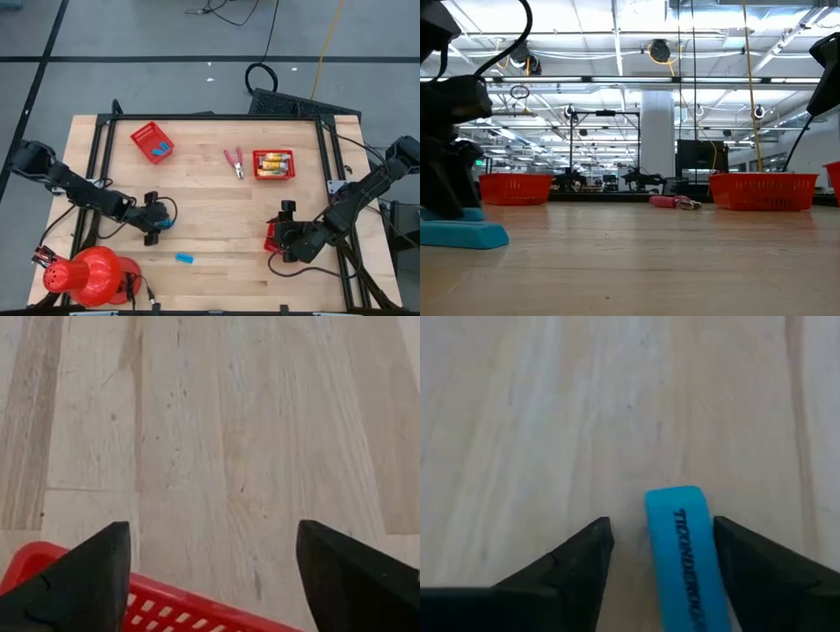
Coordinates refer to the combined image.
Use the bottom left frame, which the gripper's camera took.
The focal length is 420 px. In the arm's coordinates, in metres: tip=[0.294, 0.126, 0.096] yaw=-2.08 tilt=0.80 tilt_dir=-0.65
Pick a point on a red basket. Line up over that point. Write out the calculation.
Red basket: pixel (184, 627)
Going straight down, the gripper lands at: (164, 591)
Offset right in the image ≈ 0.004 m
Offset up in the image ≈ -0.018 m
Image right, in the arm's axes = (cos(yaw), sin(yaw)) = (cos(-2.08), sin(-2.08)) = (-0.487, -0.873)
Image up, in the arm's axes = (-sin(yaw), cos(yaw)) = (0.873, -0.487)
Move = offset right · image right + offset up · image up = 0.004 · (-0.487, -0.873) + (-0.018) · (0.873, -0.487) = (-0.018, 0.005) m
New position = tip + move = (0.294, 0.126) + (-0.018, 0.005) = (0.276, 0.131) m
Distance to move = √((-0.018)² + 0.005²) = 0.019 m
Lined up to begin with (within 0.02 m)? 0.019 < 0.02, so yes
